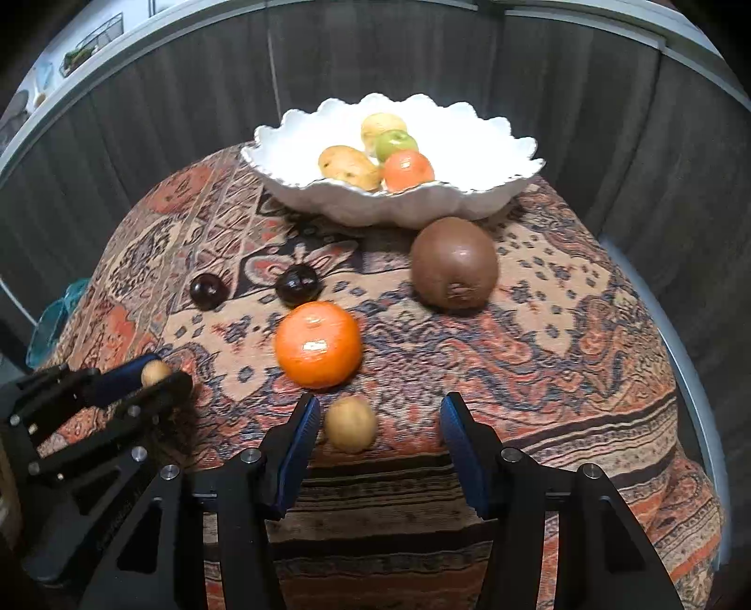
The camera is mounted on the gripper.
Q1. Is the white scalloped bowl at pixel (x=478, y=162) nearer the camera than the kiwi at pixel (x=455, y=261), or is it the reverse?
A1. The kiwi is closest.

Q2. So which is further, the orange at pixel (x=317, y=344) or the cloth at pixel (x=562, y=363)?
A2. The farther one is the cloth.

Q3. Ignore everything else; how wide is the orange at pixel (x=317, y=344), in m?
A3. Just about 0.043 metres.

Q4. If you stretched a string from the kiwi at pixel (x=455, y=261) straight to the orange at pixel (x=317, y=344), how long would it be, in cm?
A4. approx 8.5 centimetres

